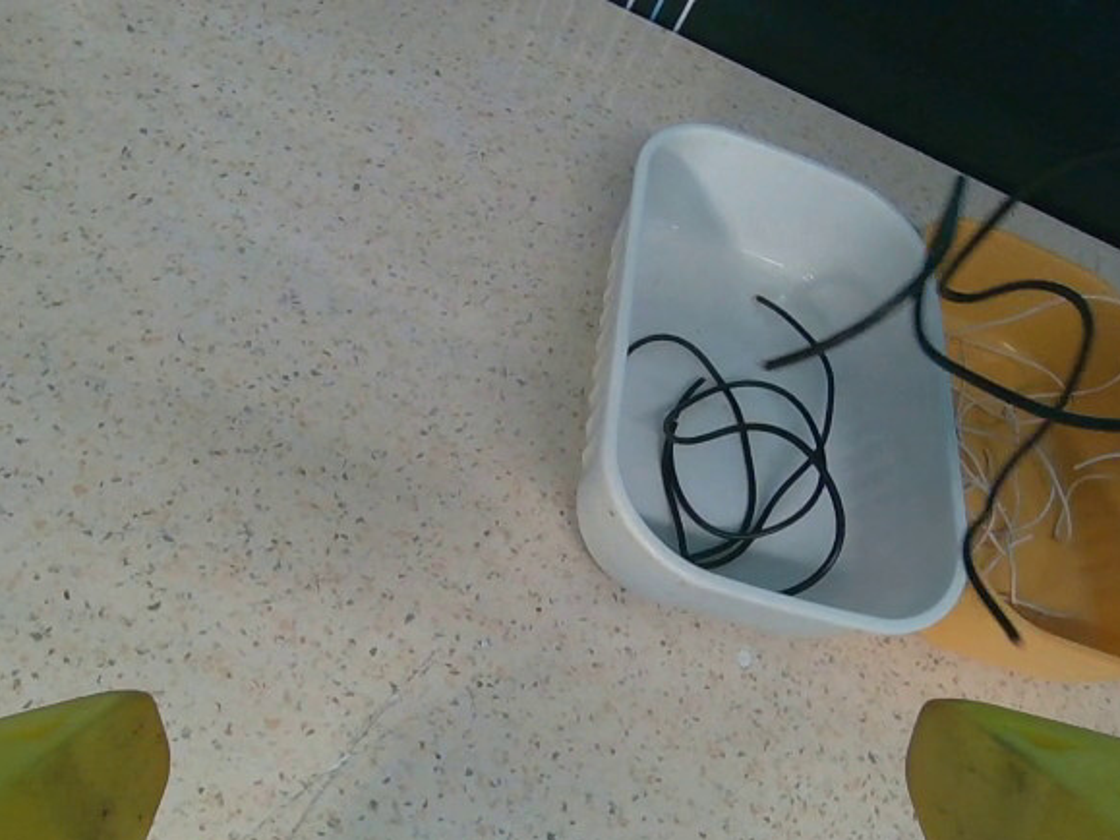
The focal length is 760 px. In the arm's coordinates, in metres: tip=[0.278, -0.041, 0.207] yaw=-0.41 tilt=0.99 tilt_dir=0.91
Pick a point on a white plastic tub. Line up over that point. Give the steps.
White plastic tub: pixel (732, 221)
Going straight down, the gripper lands at: (339, 805)
Gap right in the image ≈ 0.175 m
Gap up in the image ≈ 0.299 m
Image right, in the arm's axes = (cos(yaw), sin(yaw)) = (cos(-0.41), sin(-0.41)) = (0.917, -0.399)
Image up, in the arm's axes = (-sin(yaw), cos(yaw)) = (0.399, 0.917)
Move = gap right × image right + gap up × image up = 0.175 × (0.917, -0.399) + 0.299 × (0.399, 0.917) = (0.280, 0.204) m
Goal = tip + move = (0.278, -0.041) + (0.280, 0.204) = (0.558, 0.163) m
Distance to move = √(0.280² + 0.204²) = 0.346 m
Lined up to begin with (within 0.02 m)? 0.346 ≥ 0.02, so no
